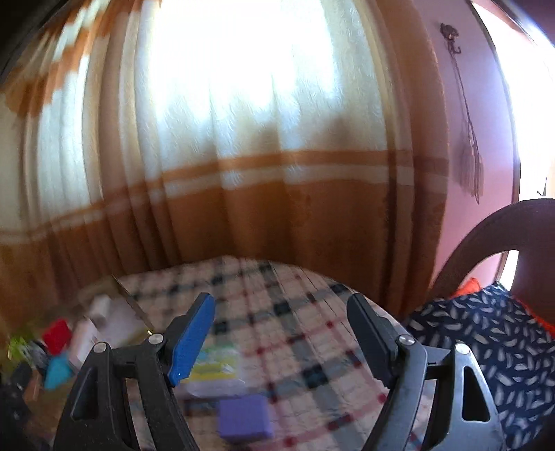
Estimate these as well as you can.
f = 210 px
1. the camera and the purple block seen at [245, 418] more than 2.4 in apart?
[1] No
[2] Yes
2
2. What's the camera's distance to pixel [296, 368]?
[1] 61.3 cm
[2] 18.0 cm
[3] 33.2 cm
2
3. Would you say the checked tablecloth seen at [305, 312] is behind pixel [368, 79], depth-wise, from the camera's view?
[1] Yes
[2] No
2
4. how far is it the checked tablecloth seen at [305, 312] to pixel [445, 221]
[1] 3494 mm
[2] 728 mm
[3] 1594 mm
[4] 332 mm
4
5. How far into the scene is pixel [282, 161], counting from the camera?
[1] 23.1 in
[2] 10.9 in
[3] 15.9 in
3
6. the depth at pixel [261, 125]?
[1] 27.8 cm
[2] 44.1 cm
2
